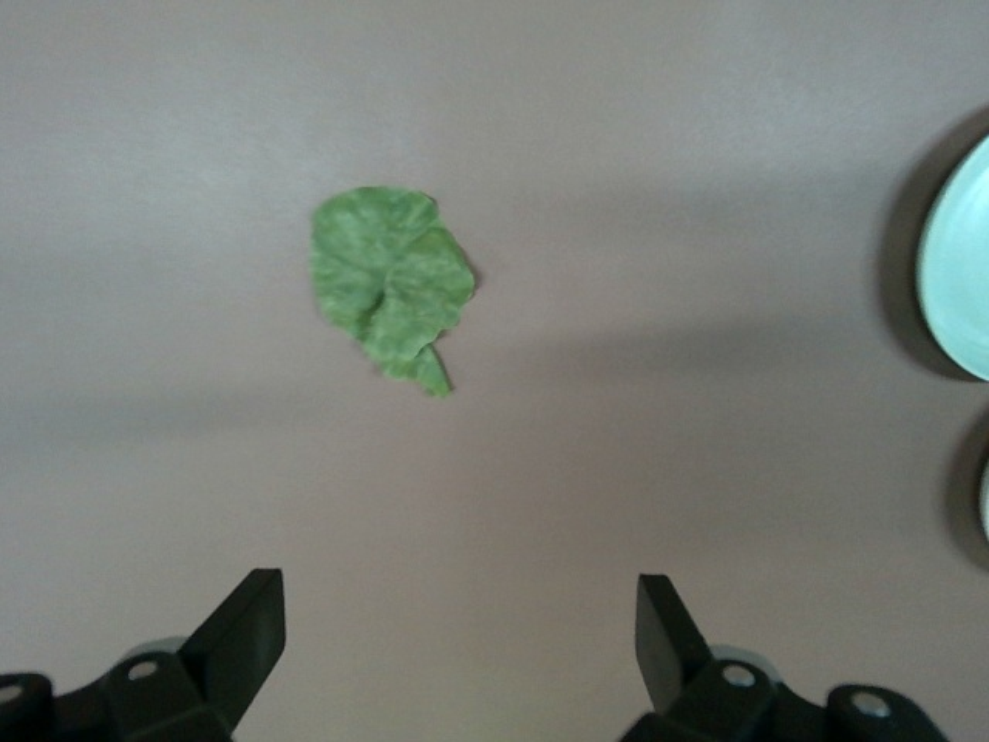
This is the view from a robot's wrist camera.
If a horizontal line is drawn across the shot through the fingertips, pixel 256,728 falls below it.
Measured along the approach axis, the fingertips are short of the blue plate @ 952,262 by 25 cm.
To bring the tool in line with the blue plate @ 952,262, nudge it right.
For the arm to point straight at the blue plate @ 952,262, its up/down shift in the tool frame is 12 cm up.
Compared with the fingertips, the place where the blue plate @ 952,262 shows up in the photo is higher.
